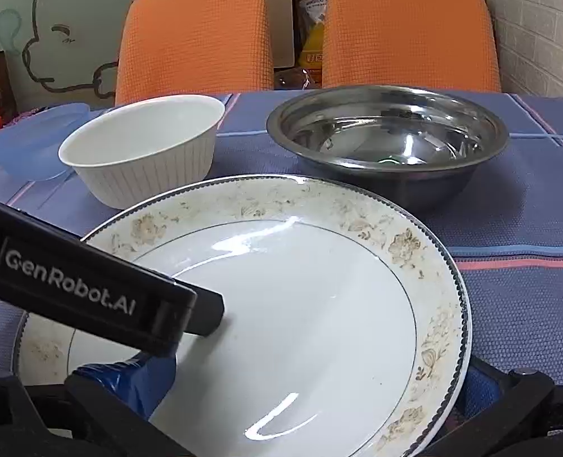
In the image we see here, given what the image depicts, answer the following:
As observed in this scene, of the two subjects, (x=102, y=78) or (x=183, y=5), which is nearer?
(x=183, y=5)

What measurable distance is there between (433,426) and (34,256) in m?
0.104

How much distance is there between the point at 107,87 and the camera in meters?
1.446

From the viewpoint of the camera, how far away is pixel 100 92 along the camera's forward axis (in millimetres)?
1459

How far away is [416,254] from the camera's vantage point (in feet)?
0.494

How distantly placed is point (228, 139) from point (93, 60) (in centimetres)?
136.1

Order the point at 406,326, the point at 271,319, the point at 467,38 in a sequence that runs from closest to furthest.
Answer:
the point at 406,326 → the point at 271,319 → the point at 467,38

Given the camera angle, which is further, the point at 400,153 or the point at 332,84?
the point at 332,84

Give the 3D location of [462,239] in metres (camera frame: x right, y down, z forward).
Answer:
(0.096, 0.005, 0.210)

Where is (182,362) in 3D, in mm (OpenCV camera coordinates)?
(-37, 49, 147)

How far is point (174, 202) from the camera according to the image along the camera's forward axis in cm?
21.6

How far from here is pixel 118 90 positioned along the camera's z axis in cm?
87.3

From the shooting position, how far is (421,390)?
112 mm

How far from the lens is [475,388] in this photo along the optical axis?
9.6cm

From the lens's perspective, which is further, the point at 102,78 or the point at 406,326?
the point at 102,78

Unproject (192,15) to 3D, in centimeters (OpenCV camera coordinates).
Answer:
(-19.2, -44.8, 78.9)

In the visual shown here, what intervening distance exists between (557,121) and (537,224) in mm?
199

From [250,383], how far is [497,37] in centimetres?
125.9

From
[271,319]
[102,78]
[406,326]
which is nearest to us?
[406,326]

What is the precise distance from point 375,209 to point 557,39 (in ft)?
2.741

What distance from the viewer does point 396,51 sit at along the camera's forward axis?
78.1 centimetres

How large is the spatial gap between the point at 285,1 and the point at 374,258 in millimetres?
1037

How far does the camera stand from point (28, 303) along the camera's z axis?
3.24 inches
